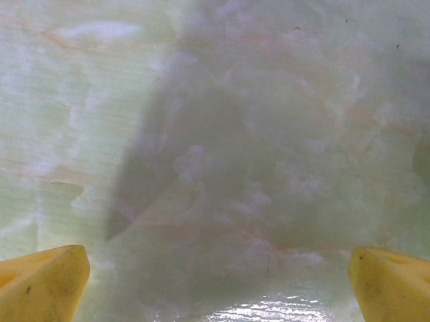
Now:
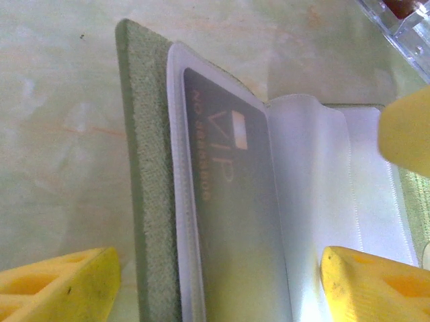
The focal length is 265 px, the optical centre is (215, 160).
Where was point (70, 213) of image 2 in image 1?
[365, 186]
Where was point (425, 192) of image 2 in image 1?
out of view
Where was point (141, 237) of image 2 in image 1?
moved
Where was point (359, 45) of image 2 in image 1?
out of view
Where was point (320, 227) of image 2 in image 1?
out of view
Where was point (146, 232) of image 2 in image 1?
moved
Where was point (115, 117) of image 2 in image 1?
[407, 119]
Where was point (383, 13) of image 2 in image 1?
out of view
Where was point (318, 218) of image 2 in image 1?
out of view
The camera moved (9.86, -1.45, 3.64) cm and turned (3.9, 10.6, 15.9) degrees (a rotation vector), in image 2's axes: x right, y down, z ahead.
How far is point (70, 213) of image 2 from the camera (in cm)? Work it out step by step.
In image 1: (365, 186)
Lens distortion: small
Corrected for the turn = (365, 186) rotated by (-3.9, -10.6, -15.9) degrees = (310, 169)
Shift in x = 310 − 70 = 240 px
Pixels from centre = 310 − 215 = 95 px
Depth = (focal length × move right − pixels from centre × move ahead) / shift = (265 × 9.86 − 95 × 3.64) / 240 = (2612.9 − 345.8) / 240 = 2267.1 / 240 = 9.4 cm
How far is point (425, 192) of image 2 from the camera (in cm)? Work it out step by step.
In image 1: out of view, so can't triangulate
Estimated depth ≈ 13.9 cm
